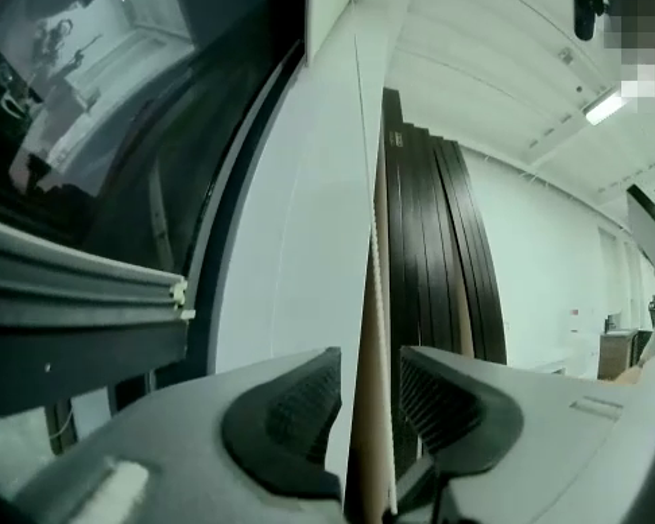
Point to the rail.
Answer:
(59, 284)

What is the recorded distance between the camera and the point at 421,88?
1282mm

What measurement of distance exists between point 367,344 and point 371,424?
0.18m

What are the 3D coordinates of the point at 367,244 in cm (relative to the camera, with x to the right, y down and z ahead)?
(7.3, -3.3, 37.0)

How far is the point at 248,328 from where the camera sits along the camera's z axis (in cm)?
33.9

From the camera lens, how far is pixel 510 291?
1.34m

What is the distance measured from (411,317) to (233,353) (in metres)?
0.35

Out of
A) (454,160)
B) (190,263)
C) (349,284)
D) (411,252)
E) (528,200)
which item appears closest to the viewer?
(190,263)

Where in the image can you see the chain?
(378, 301)

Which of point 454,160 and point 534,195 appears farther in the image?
point 534,195

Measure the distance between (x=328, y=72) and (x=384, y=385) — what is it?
2.666 feet

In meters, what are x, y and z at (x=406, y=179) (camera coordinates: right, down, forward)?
(0.191, -0.206, 0.454)

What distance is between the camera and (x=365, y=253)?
0.37 metres

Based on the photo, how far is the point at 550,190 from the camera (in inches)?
62.43

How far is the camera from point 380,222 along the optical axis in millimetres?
442

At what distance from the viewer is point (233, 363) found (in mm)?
327

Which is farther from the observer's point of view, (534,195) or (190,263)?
(534,195)

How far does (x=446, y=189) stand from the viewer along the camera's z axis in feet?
1.88

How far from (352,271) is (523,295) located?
2.00m
